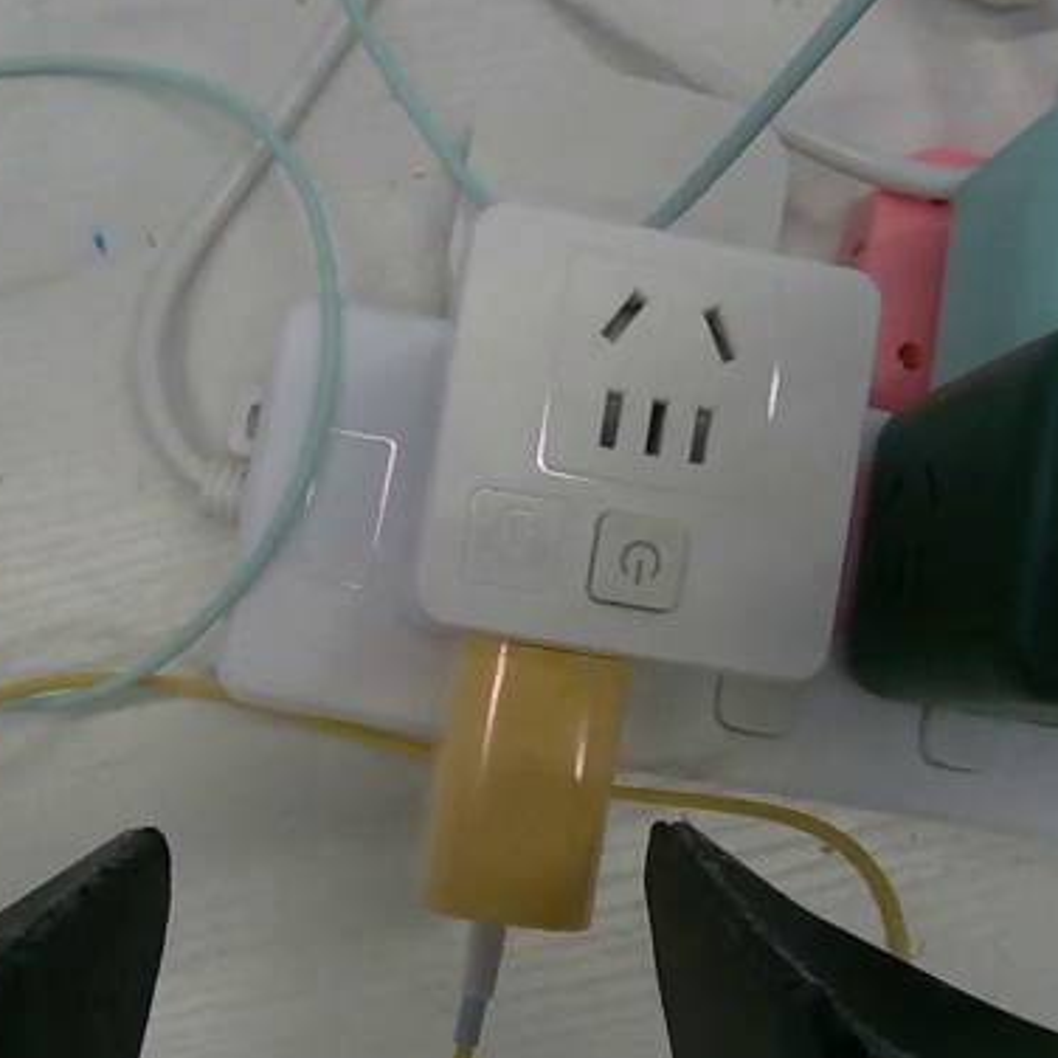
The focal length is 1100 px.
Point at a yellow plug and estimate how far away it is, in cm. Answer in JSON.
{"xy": [524, 778], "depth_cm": 16.6}
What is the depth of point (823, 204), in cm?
24.4
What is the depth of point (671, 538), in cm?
15.3
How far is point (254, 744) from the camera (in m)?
0.23
